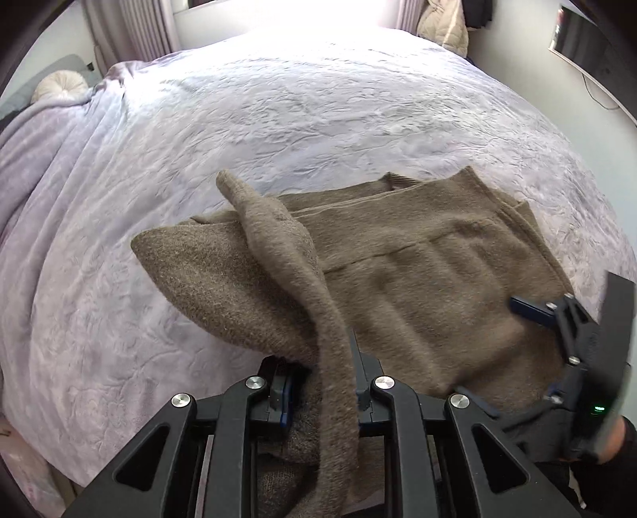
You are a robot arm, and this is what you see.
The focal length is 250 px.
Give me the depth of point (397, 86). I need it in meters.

~0.419 meters

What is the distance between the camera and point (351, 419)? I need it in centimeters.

~6.9 centimeters

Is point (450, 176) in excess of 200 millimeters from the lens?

Yes

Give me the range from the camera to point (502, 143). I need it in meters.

~0.327 meters

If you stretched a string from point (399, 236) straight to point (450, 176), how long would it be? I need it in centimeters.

~15.1 centimeters

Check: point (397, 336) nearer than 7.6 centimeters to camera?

No

